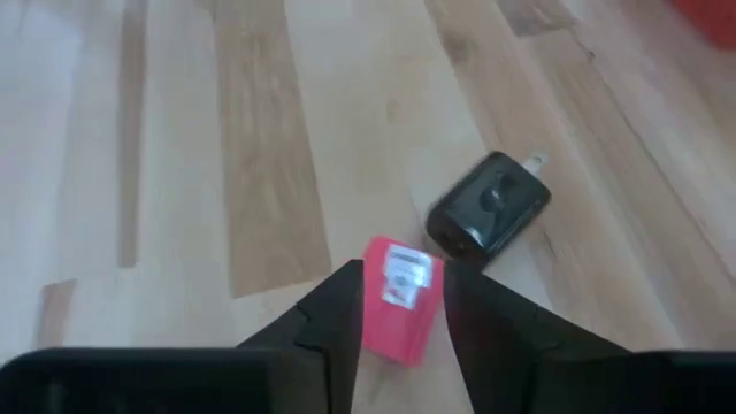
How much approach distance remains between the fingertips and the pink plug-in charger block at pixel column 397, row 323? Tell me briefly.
0.6cm in the pointing direction.
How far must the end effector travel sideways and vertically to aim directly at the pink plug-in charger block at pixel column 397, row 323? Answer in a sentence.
The move is 0.2cm left and 2.3cm down.
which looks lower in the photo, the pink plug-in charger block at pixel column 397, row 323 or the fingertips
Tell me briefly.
The pink plug-in charger block at pixel column 397, row 323 is lower in the photo.
